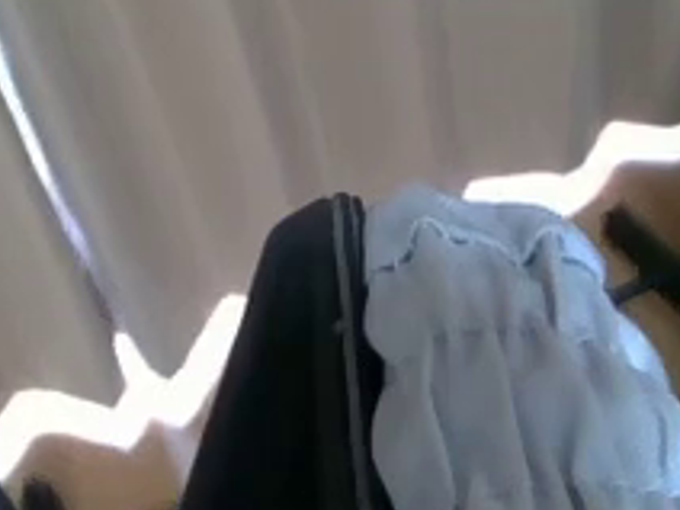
> How far away does the spot at (370, 165) sit from the point where this was shot?
Approximately 115.7 cm.
> Find the distance between the spot at (338, 68) and the camera.
It's roughly 106.4 cm from the lens.
> i need the depth for the spot at (8, 466)
The depth is 114.9 cm.
> the depth at the spot at (482, 46)?
Around 112.9 cm.
> Depth of the spot at (287, 20) from the viewer?
That's 100.9 cm.
> What depth would a depth sensor at the camera report for the spot at (145, 267)?
Roughly 109.8 cm.
